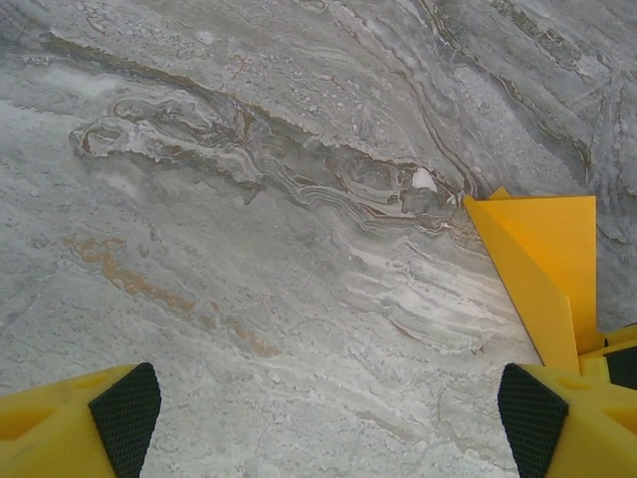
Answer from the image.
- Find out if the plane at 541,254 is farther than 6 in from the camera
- yes
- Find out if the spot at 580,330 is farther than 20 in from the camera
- no
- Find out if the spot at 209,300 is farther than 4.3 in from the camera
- yes
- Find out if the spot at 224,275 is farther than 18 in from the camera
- no
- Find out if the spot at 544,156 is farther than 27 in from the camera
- no
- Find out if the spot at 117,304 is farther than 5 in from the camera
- yes
